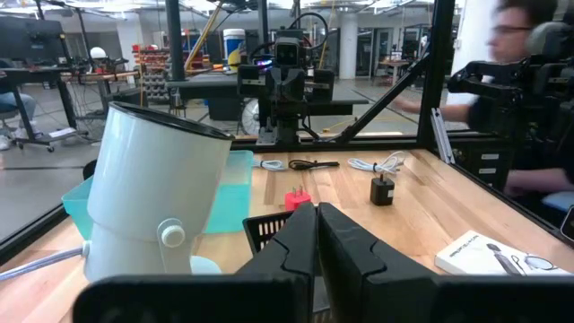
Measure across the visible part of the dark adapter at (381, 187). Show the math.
Actual size ~ 5.1 cm
Edge pixels: (380, 205), (383, 175)
Size in the image = sqrt((383 - 380)**2 + (205 - 175)**2) = 30 px
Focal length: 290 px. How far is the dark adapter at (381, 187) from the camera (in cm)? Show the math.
Distance = focal length * actual size / size in the image = 290 * 5.1 / 30 = 49.3 cm
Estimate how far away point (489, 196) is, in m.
0.518
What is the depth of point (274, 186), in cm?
58.2
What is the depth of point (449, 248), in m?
0.357
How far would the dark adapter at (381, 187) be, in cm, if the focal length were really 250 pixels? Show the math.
Distance = focal length * actual size / size in the image = 250 * 5.1 / 30 = 42.5 cm
